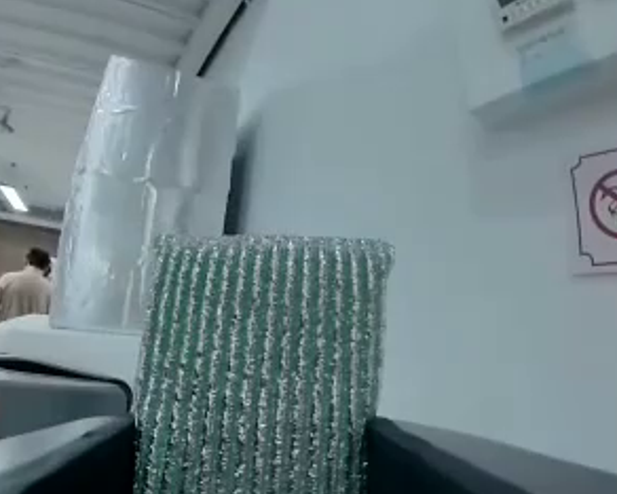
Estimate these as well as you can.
Give me the depth of pixel x=178, y=391.
=> 7.8 cm
Point to a scrubber.
=> x=256, y=414
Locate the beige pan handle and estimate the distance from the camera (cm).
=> I can't spot any beige pan handle.
